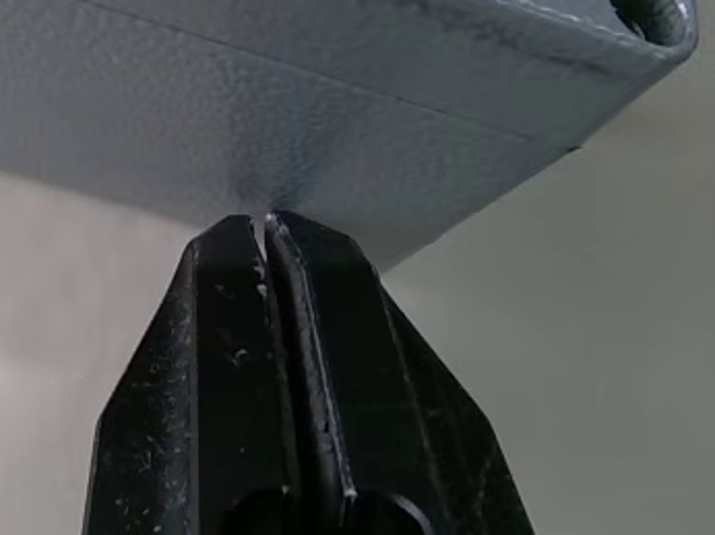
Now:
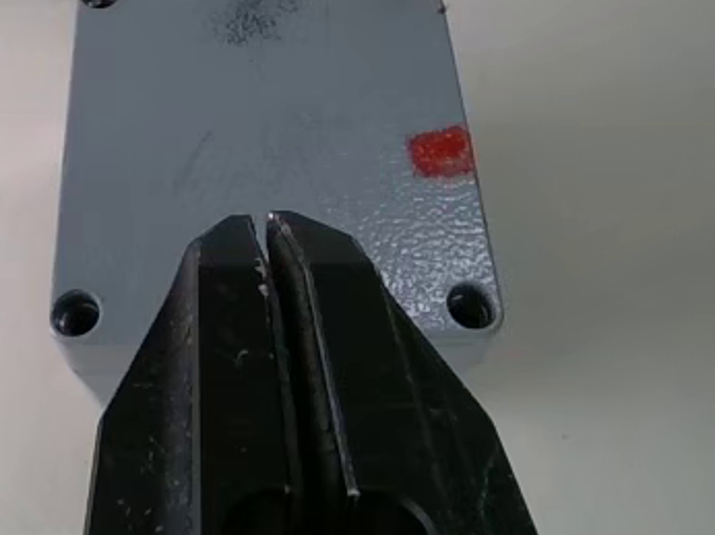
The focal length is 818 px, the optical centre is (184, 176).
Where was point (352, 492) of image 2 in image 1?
on the gripper
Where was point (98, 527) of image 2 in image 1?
on the gripper
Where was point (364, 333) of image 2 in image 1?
on the gripper
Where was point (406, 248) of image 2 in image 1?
out of view
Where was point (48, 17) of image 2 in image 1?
out of view
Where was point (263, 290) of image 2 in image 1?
on the gripper
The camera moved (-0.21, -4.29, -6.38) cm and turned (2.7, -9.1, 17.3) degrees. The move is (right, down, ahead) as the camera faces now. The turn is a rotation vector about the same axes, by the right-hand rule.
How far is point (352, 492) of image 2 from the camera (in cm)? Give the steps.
In image 1: it moves with the camera, so can't triangulate
Estimated depth ≈ 5.7 cm
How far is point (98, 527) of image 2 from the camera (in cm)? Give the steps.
In image 1: it moves with the camera, so can't triangulate
Estimated depth ≈ 5.6 cm
